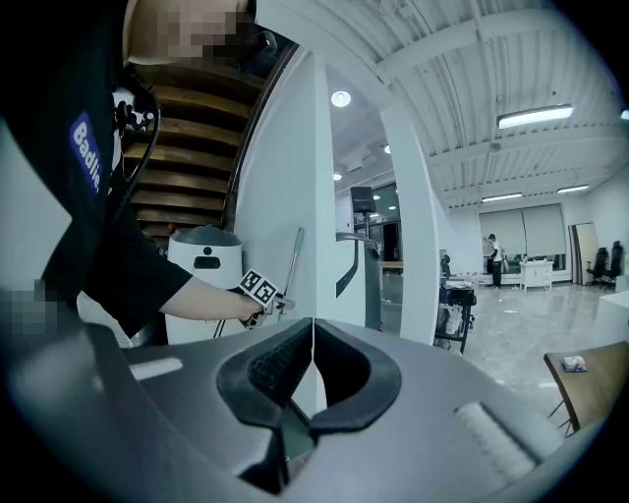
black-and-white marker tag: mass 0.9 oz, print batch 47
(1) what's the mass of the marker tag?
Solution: 0.9 oz
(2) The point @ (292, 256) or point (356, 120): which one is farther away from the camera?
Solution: point (356, 120)
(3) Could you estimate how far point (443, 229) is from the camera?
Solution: about 445.7cm
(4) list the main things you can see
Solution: I can see a person in a black shirt, black gripper jaws, a black-and-white marker tag, a white bin-like machine, a dark cart, office chairs, a white desk and ceiling lights.
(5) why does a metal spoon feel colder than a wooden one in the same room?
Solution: Metal conducts heat away from your hand faster than wood does.
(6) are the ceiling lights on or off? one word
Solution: On.
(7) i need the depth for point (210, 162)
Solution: about 118.2cm
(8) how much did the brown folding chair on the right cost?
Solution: I can't tell its price from the photo.
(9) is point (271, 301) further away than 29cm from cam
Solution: yes
